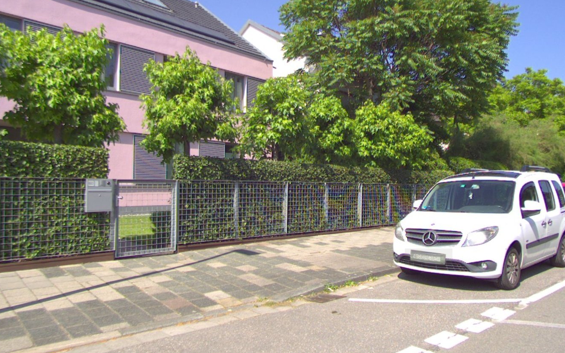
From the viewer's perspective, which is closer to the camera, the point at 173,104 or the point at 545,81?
the point at 173,104

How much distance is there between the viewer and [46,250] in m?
6.47

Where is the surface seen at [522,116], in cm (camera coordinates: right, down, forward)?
(1538, -370, 2798)

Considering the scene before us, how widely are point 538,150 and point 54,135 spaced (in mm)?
20509

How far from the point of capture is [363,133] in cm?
1279

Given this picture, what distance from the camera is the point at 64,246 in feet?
22.0

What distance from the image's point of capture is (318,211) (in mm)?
11007

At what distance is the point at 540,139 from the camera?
2148 centimetres

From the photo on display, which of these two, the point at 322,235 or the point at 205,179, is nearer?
the point at 205,179

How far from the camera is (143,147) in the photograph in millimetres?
8657

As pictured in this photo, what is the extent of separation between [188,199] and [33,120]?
3.04 meters

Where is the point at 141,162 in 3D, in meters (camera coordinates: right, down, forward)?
(-4.96, -0.48, 14.61)

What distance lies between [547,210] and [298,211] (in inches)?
202

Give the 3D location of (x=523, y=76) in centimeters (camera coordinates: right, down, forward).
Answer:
(1681, -672, 3050)

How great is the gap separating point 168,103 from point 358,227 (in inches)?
252

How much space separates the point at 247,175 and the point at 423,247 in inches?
165

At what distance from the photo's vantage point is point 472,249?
6.06 meters

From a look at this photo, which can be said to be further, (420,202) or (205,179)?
(205,179)

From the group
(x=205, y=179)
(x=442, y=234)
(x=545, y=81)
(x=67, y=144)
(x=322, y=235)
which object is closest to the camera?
(x=442, y=234)

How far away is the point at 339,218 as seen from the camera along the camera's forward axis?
1152 cm

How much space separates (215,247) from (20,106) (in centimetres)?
422

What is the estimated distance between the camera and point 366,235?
11.0 metres

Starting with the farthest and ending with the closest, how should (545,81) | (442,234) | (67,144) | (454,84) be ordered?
(545,81) > (454,84) > (67,144) > (442,234)
